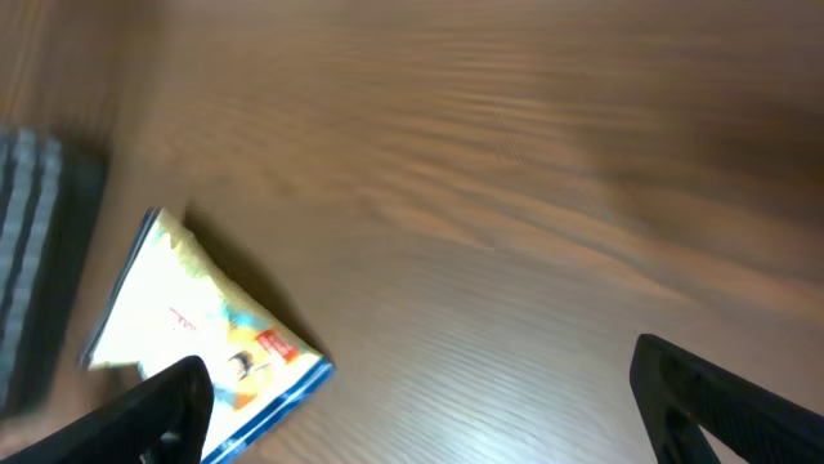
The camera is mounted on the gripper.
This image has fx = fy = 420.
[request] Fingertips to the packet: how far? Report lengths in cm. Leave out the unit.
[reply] 27.5
